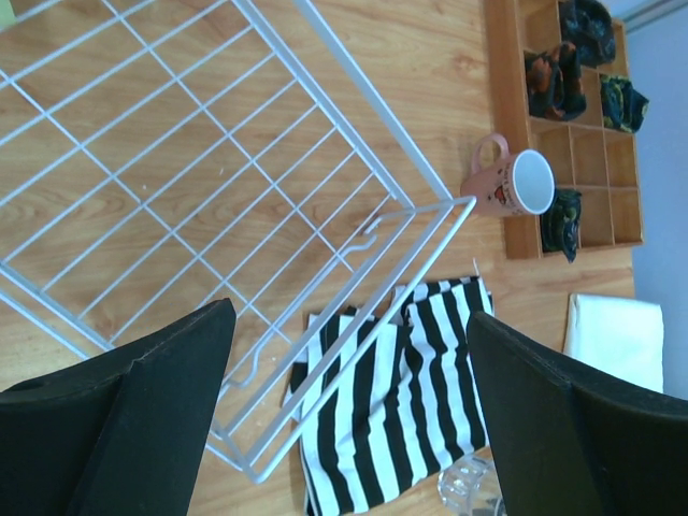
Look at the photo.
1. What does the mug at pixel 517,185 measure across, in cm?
9.5
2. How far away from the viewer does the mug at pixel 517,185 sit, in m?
0.456
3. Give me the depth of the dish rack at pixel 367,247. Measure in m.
0.403
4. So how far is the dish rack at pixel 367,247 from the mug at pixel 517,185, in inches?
7.4
